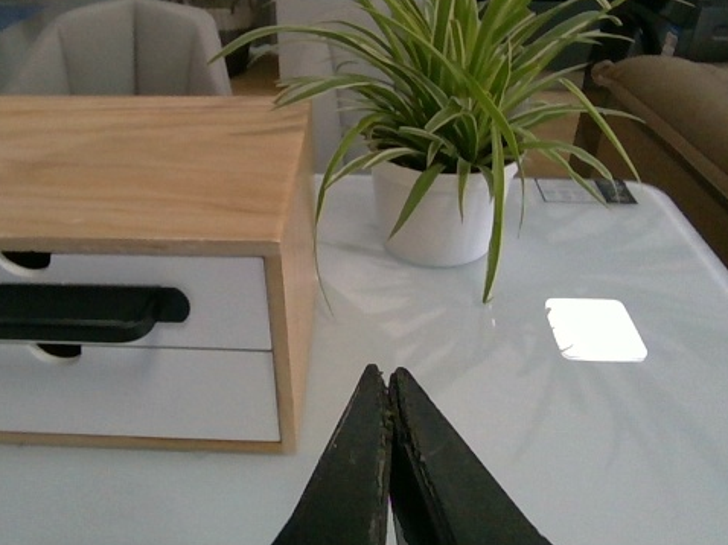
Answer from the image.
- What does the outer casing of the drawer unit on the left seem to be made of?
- Light-coloured wood
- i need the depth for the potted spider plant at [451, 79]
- 60.5 centimeters.
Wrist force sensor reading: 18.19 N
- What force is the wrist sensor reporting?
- 18.19 N
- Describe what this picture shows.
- A dark gripper points over a white table that holds a wooden box with white drawers, a leafy green plant in a white pot and a small white square, with seating in the background.
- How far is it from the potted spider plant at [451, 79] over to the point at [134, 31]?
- 83.5 centimeters.
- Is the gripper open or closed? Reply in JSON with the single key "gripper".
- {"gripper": "closed"}
